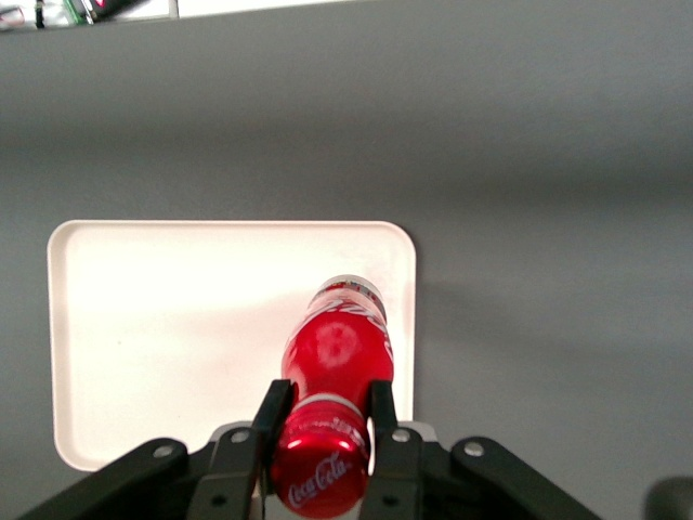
- Estimate the distance between the camera and the point at x=525, y=46.
- 374mm
- Between the point at x=525, y=46 and the point at x=540, y=348, how far is it?
- 278mm
- For this image, determine the depth of the point at x=107, y=163.
- 413mm
- Please report the distance between the lens and the point at x=481, y=211.
- 388mm
- What's the distance from my viewpoint to the point at x=540, y=348?
- 392mm
